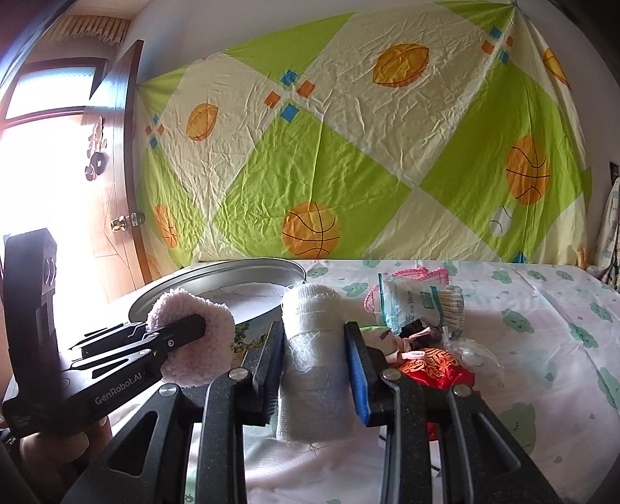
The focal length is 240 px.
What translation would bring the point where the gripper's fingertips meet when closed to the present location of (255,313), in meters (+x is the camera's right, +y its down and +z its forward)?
(-0.087, 0.035, 0.220)

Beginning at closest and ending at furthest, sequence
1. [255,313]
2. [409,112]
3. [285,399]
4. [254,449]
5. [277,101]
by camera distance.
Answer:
[285,399] → [254,449] → [255,313] → [409,112] → [277,101]

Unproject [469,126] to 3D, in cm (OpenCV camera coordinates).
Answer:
(32.6, -29.2, 35.1)

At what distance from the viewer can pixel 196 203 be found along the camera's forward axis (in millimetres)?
649

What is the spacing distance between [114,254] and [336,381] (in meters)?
1.219

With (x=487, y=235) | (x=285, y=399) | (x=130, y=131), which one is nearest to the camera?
(x=285, y=399)

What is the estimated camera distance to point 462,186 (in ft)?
1.364

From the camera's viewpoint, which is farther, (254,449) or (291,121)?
(291,121)

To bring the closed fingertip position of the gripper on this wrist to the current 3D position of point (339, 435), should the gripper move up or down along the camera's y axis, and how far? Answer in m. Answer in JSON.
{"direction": "down", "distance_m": 0.030}

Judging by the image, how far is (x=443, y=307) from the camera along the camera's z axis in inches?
8.03

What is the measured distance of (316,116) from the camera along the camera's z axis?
0.454 metres

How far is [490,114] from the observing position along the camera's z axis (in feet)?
1.047

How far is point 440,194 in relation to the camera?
1.444 feet

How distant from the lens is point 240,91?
484 mm

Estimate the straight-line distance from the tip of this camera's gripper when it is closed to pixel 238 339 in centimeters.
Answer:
10.7

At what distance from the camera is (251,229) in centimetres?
61.5

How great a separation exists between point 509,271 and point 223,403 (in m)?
0.535

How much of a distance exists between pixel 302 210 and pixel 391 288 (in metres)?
0.388

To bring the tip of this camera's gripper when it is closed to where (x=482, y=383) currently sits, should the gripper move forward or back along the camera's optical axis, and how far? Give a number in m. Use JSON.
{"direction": "forward", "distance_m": 0.026}

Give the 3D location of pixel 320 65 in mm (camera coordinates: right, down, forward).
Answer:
(17, -464, 403)

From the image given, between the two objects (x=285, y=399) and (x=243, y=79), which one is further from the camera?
(x=243, y=79)

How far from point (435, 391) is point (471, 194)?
0.500 metres

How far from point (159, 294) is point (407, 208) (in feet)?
1.681

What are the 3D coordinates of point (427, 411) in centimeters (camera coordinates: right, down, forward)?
(3.8, 4.8, 6.2)

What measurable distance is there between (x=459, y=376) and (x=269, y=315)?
0.172m

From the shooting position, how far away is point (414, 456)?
0.131ft

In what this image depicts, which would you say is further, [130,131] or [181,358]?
[130,131]
